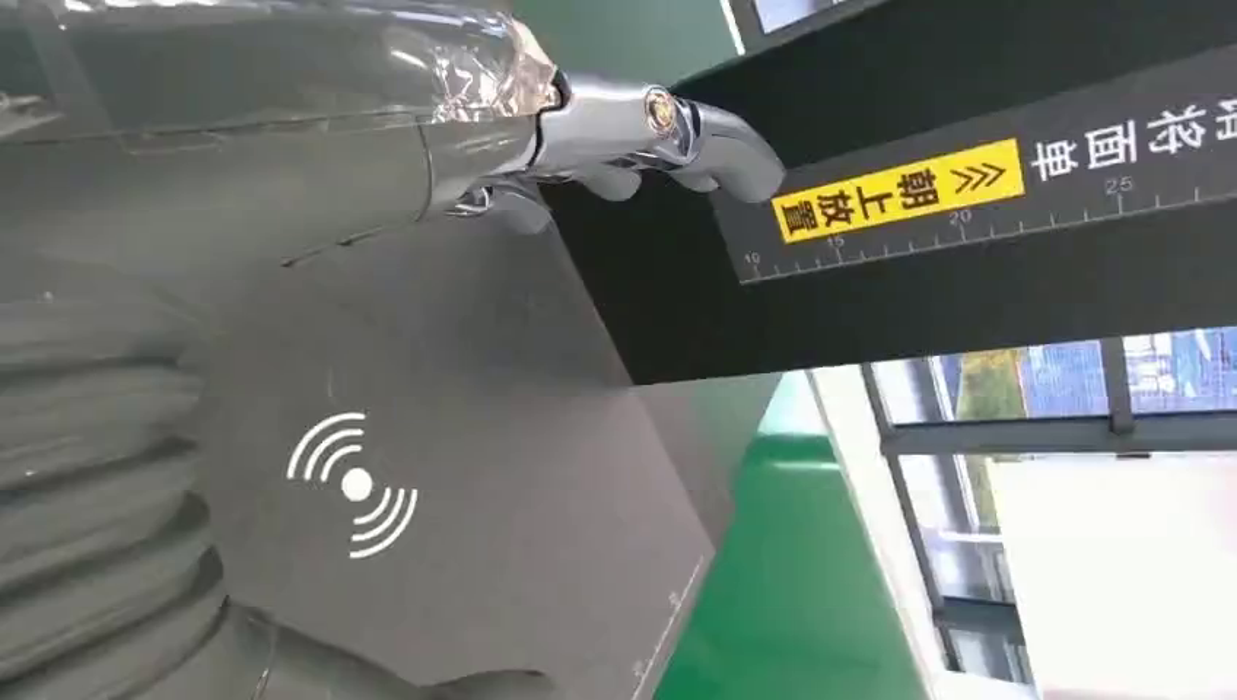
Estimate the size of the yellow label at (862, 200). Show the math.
Real size ≈ 8.1 cm
Endpoints: (778, 219), (1020, 166)
Size in the image = √((1020 − 778)² + (219 − 166)²) = 248 px
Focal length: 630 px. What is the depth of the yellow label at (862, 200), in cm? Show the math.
Depth = focal length × real size ÷ size in the image = 630 × 8.1 ÷ 248 = 20.6 cm
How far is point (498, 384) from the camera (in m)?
0.27
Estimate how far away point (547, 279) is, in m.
0.30
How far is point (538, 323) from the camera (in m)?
0.29
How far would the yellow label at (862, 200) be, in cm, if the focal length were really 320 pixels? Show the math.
Depth = focal length × real size ÷ size in the image = 320 × 8.1 ÷ 248 = 10.5 cm
